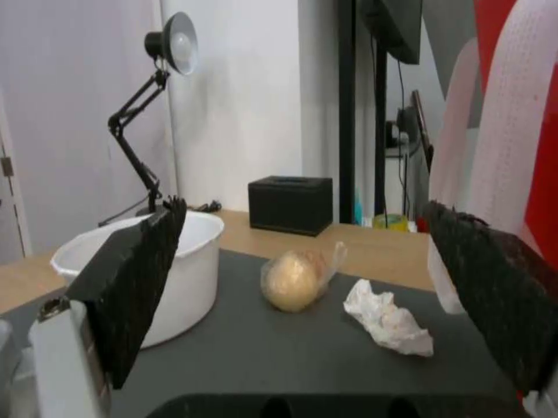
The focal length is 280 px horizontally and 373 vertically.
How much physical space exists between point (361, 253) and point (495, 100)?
0.497 m

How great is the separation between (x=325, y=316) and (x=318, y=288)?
3.5cm

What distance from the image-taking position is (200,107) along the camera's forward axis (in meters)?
0.994

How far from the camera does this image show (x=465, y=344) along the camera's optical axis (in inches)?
13.31

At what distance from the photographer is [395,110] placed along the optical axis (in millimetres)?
2538

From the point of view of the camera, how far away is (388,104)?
256.2cm

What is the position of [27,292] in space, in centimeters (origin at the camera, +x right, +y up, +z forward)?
(-46.8, -11.5, 51.9)

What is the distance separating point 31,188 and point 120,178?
12.05 inches

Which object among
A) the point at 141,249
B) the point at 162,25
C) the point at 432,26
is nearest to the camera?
the point at 141,249

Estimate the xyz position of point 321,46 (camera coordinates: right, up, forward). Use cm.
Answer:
(12.7, 38.2, 88.4)

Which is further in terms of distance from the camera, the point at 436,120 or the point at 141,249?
the point at 436,120

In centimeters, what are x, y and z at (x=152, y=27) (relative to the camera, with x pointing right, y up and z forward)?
(-45.5, 48.6, 100.1)

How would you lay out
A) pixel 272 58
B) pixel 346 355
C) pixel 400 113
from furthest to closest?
pixel 400 113 → pixel 272 58 → pixel 346 355

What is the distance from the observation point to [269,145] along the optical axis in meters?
0.873

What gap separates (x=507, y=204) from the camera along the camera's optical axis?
12.2 cm

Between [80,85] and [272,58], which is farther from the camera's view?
[80,85]

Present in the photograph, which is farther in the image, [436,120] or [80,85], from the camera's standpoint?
[436,120]

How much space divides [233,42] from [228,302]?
66.3 cm

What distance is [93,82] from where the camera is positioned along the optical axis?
1.163m

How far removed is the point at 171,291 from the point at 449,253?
1.085 feet

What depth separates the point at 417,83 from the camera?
2.539 meters

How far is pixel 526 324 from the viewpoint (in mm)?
74

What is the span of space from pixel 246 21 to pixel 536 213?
0.862 m
